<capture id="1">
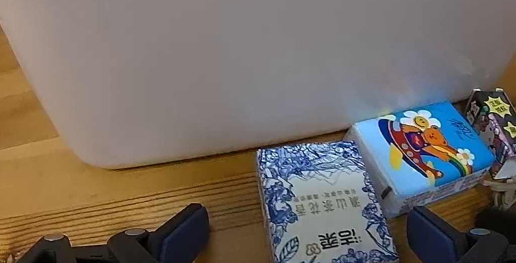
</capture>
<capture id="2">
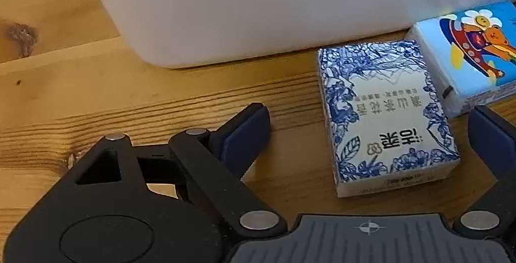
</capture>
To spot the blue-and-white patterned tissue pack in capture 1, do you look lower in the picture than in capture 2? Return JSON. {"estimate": "yes"}
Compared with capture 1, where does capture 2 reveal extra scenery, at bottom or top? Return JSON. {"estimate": "bottom"}
